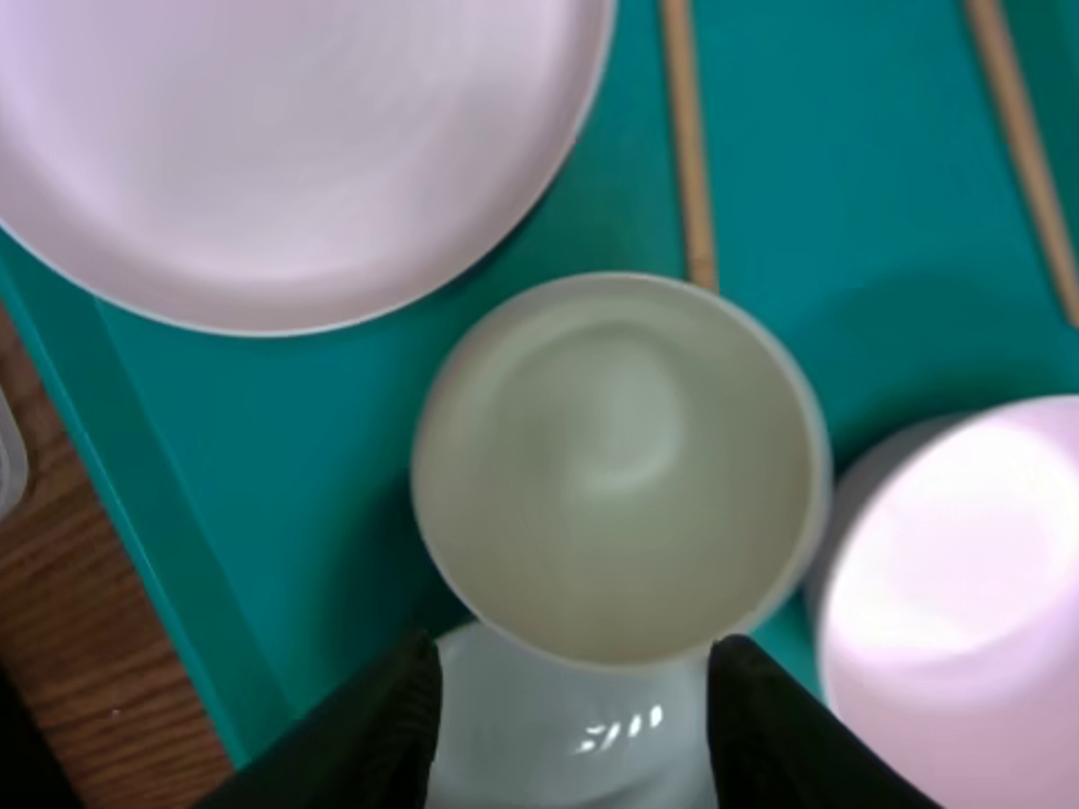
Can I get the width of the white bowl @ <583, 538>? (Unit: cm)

About 8 centimeters.

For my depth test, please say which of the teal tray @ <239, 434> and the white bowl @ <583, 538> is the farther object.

Farther: the teal tray

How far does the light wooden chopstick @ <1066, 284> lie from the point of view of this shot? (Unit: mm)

The depth is 217 millimeters.

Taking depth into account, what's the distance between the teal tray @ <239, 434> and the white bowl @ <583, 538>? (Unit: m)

~0.13 meters

